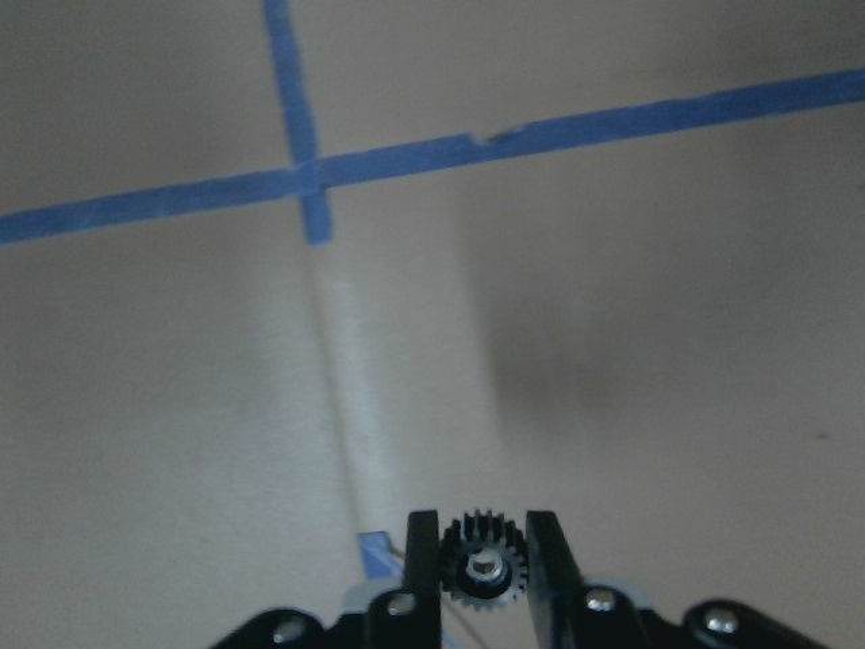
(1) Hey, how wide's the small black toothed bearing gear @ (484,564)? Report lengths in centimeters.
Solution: 1.8cm
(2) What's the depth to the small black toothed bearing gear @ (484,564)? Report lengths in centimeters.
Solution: 14.2cm
